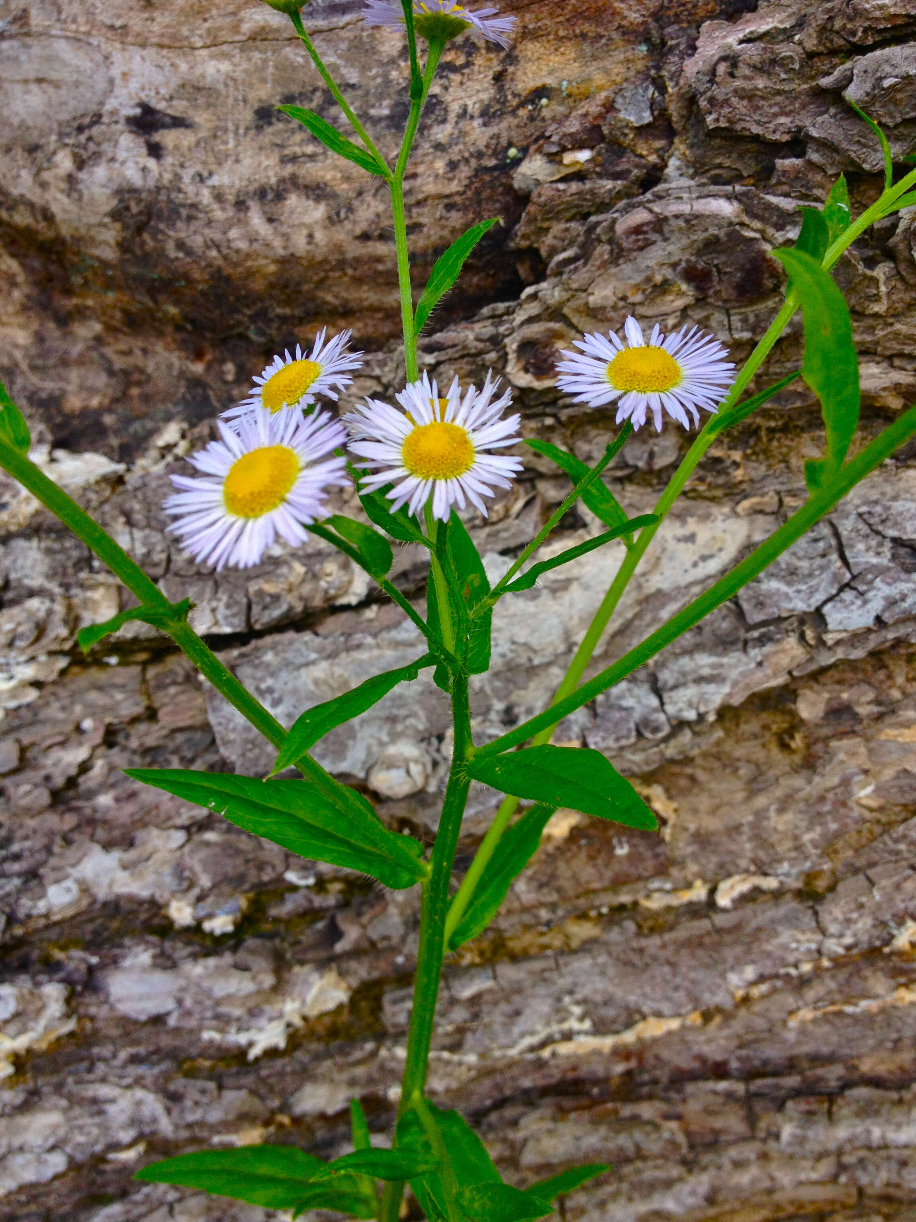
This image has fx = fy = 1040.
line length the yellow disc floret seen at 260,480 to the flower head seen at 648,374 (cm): 4.3
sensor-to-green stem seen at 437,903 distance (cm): 11.4
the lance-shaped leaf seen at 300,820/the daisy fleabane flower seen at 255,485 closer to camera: daisy fleabane flower
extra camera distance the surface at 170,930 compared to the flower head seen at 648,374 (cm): 4.7
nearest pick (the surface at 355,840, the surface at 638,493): surface at 355,840
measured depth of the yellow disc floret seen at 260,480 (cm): 8.9
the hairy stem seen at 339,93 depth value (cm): 10.7
